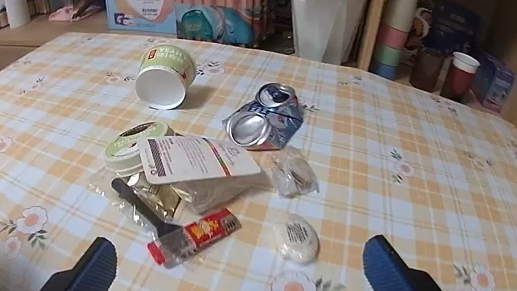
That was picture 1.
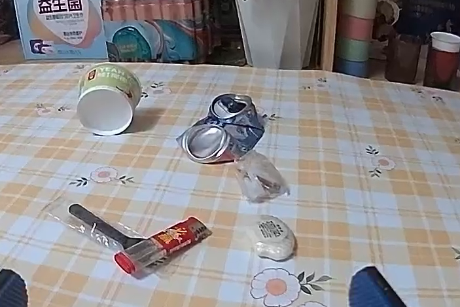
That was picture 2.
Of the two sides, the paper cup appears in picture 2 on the left.
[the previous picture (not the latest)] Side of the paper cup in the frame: left.
